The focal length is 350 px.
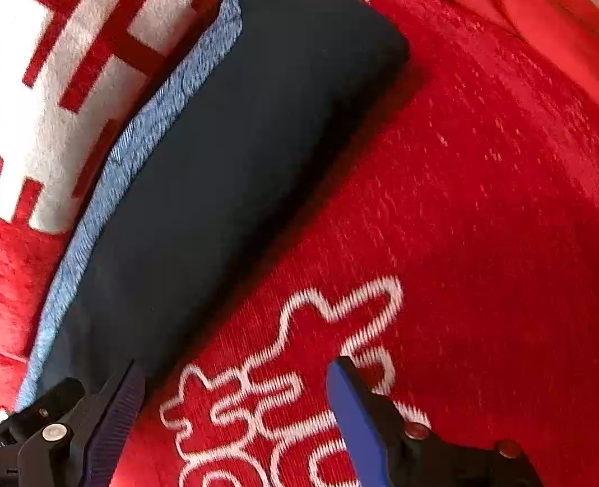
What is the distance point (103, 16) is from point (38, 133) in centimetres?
10.6

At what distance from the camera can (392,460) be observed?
0.066 m

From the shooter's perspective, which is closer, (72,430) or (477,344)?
(72,430)

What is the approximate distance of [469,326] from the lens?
0.404 ft

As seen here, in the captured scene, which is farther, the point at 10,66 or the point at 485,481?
the point at 10,66

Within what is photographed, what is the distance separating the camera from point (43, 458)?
0.051 m

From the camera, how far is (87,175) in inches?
9.78

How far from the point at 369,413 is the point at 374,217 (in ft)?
0.302

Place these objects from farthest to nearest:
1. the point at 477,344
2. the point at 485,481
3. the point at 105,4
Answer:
the point at 105,4 > the point at 477,344 > the point at 485,481

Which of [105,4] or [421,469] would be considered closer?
[421,469]

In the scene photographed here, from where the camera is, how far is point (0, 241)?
24.9 centimetres

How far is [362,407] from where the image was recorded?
0.086 meters

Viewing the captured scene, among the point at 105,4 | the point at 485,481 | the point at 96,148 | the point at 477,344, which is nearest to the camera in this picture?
the point at 485,481

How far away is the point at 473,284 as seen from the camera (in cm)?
12.6

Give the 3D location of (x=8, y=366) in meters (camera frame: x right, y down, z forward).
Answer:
(-0.492, 0.206, 0.405)

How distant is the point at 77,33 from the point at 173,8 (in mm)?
71

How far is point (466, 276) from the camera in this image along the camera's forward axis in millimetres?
128

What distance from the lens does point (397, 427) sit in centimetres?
7.7

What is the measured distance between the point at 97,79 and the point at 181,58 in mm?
66

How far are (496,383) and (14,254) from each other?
1.317 ft

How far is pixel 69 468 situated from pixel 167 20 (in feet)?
0.863

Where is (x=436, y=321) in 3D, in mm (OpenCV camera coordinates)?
(57, 30, 132)

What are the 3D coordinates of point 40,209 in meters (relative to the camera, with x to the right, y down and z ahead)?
(-0.229, -0.036, 0.244)
